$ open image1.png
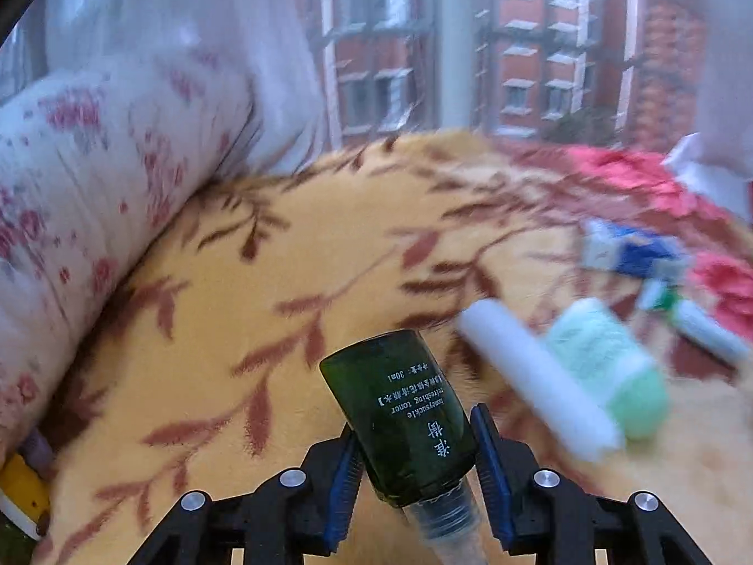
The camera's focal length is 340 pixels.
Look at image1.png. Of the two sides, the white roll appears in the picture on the right.
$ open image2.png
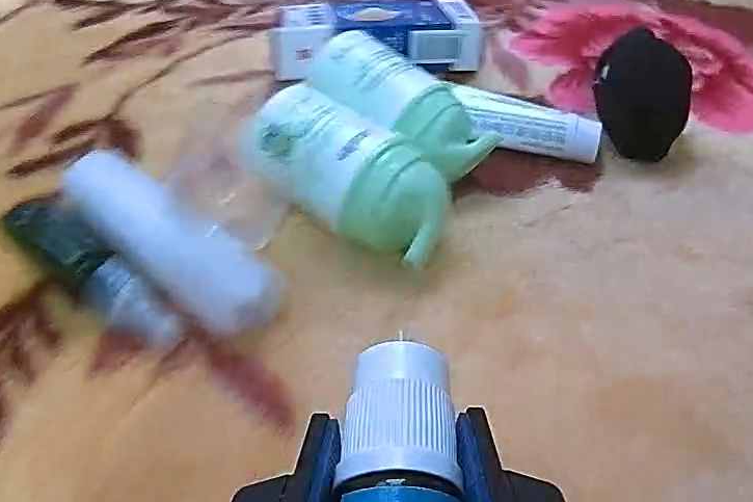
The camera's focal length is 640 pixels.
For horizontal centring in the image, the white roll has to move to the right.
